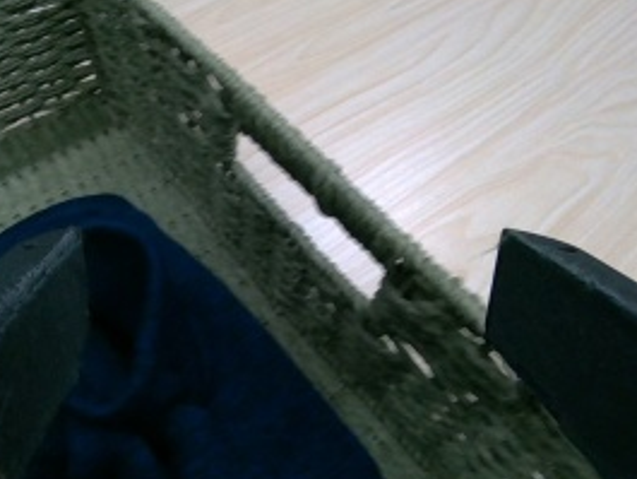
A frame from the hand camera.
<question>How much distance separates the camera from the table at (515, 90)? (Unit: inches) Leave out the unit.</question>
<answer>15.0</answer>
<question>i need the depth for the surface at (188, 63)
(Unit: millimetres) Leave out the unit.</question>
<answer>192</answer>
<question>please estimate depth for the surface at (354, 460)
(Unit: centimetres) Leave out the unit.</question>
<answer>20.6</answer>
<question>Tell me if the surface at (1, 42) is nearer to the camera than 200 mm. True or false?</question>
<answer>False.</answer>
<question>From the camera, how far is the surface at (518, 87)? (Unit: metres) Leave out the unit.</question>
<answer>0.383</answer>
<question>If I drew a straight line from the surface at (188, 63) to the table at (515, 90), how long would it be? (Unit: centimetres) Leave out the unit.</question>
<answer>26.7</answer>
